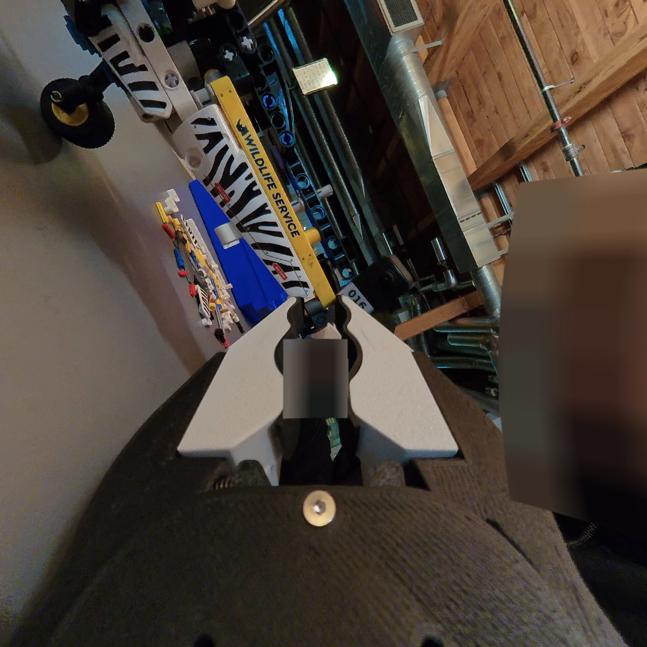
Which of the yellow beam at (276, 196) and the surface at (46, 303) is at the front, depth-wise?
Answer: The surface at (46, 303) is the nearer one.
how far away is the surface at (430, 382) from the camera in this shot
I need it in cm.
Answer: Around 8.2cm.
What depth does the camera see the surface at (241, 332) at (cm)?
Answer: About 39.9cm from the camera.
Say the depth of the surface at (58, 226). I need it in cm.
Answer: Estimated at 11.8cm.
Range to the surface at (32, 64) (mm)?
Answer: The depth is 154mm.
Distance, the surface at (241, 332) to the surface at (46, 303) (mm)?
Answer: Estimated: 305mm.
